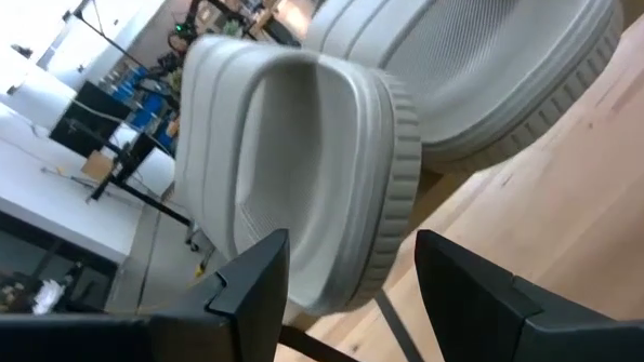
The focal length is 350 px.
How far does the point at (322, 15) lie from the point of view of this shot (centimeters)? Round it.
18 centimeters.

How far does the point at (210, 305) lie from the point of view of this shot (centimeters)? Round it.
6 centimeters.

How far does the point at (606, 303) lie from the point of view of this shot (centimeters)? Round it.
20 centimeters.

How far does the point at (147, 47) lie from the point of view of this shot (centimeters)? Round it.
353 centimeters.

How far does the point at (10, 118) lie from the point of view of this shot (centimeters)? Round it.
365 centimeters.

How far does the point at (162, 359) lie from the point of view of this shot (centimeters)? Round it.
3 centimeters.

